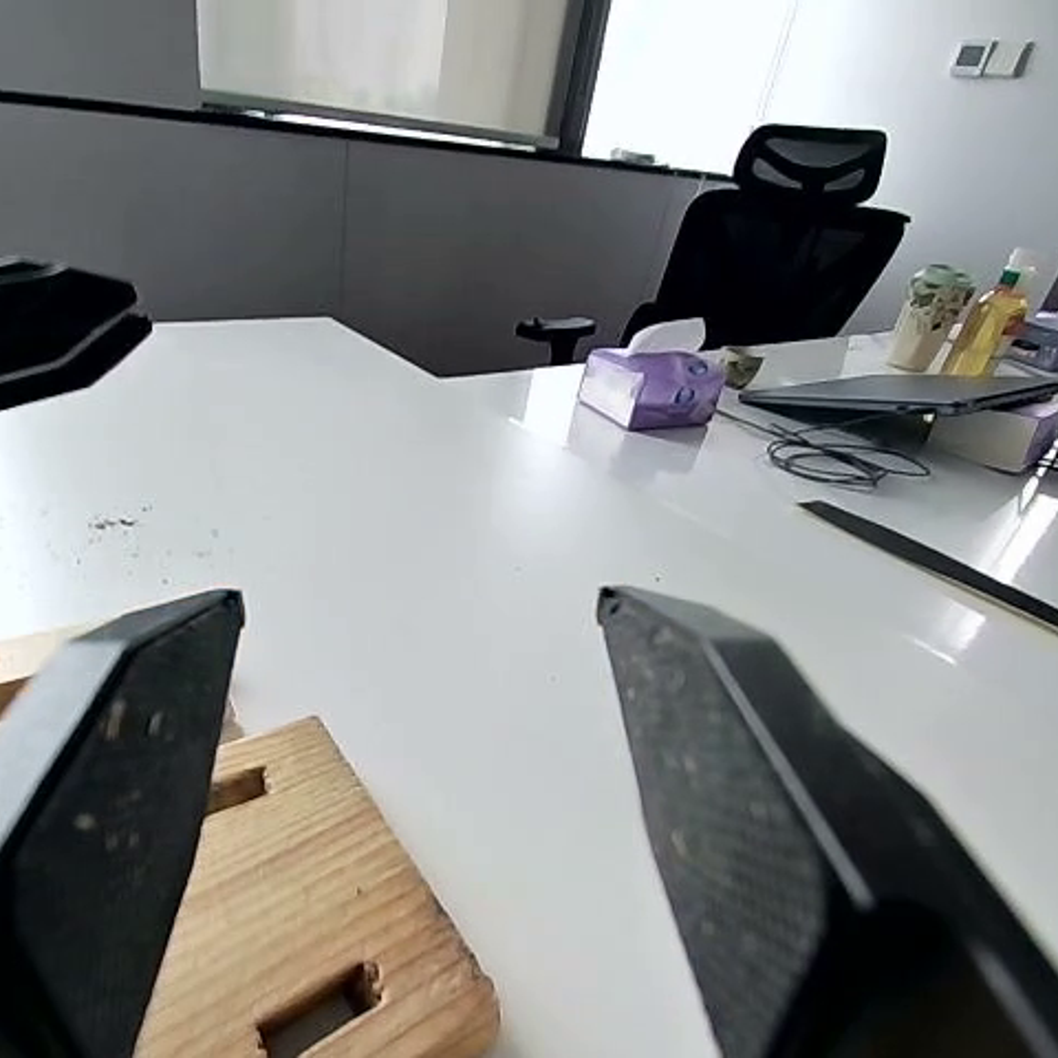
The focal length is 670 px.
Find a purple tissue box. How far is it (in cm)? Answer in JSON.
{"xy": [644, 391], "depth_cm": 70.0}
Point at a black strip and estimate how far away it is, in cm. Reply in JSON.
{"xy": [876, 534], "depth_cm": 55.9}
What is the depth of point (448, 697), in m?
0.344
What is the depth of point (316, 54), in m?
1.422
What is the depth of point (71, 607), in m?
0.375
